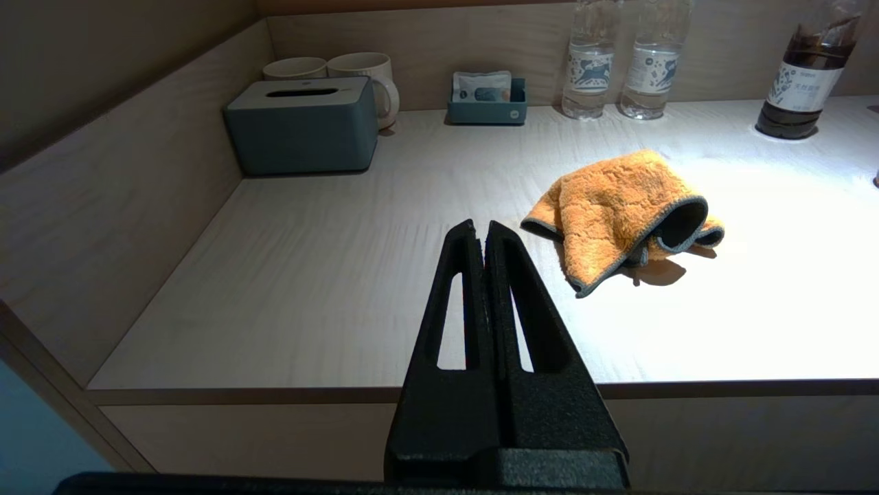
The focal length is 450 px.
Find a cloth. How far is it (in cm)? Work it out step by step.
Location: (622, 210)
Opposite edges: (596, 162), (636, 265)
Span in pixels = √((636 − 596)² + (265 − 162)²) = 110 px
Real span ≈ 10.1 cm
Depth = focal length × real span ÷ span in pixels = 450 × 10.1 ÷ 110 = 41.3 cm
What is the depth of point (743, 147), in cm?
58.1
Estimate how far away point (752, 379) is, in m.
0.306
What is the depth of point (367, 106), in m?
0.556
